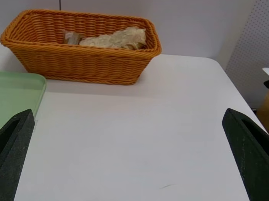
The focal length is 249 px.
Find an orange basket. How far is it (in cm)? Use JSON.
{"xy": [81, 61], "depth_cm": 45.1}
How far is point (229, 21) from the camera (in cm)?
58.0
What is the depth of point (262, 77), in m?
1.54
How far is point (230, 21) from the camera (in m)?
0.58
